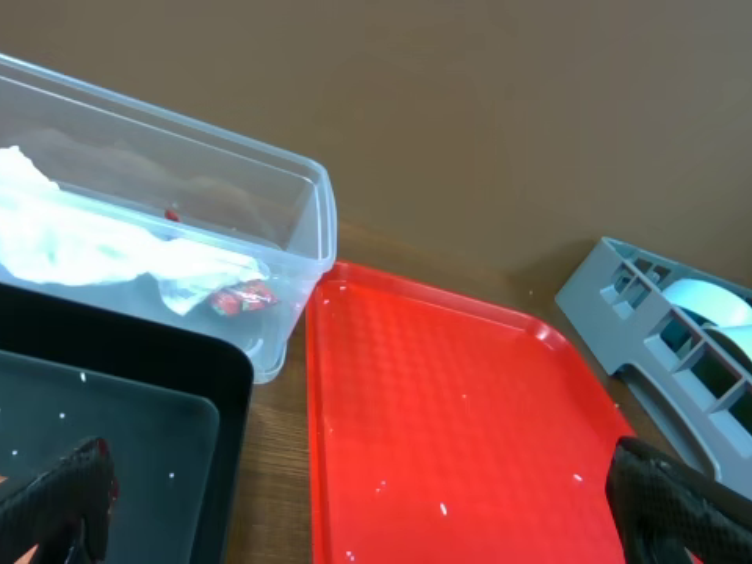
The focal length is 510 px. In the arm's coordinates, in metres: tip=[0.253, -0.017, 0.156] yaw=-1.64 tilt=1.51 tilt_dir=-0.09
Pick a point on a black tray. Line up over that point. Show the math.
Black tray: pixel (63, 337)
Going straight down, the gripper lands: below the image
Error right in the image ≈ -0.125 m
Error up in the image ≈ 0.171 m
Image right, in the arm's axes = (cos(yaw), sin(yaw)) = (cos(-1.64), sin(-1.64)) = (-0.069, -0.998)
Image up, in the arm's axes = (-sin(yaw), cos(yaw)) = (0.998, -0.069)
Move = error right · image right + error up · image up = -0.125 · (-0.069, -0.998) + 0.171 · (0.998, -0.069) = (0.179, 0.113) m
New position = tip + move = (0.253, -0.017) + (0.179, 0.113) = (0.432, 0.096) m
Length of the move = √(0.179² + 0.113²) = 0.212 m
Lined up to begin with (within 0.02 m)? 0.212 ≥ 0.02, so no
